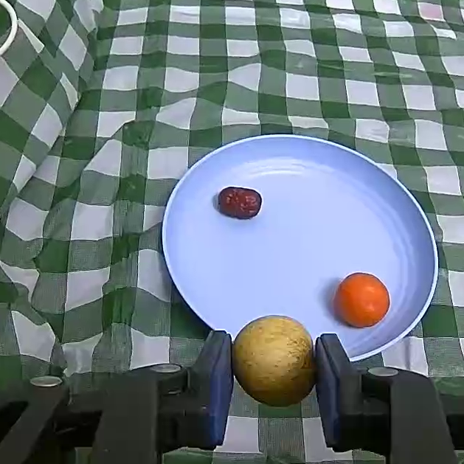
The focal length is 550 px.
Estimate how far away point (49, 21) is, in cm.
40.4
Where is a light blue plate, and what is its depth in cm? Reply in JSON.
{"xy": [336, 217], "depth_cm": 42.3}
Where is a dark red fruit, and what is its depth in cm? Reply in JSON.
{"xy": [241, 203], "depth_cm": 40.1}
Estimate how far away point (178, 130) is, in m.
0.45
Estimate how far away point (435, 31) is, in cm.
61.2
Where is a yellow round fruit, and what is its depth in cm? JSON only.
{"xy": [274, 347], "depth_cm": 13.2}
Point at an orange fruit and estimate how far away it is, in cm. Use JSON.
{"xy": [360, 300], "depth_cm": 35.6}
